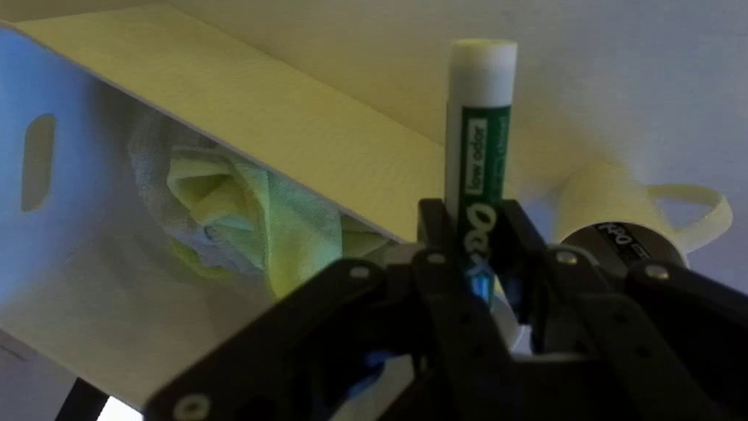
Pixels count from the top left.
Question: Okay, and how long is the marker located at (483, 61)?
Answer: 6.3cm

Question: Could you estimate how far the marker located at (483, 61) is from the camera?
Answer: 14.5cm

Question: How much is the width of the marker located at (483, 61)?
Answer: 1.7cm

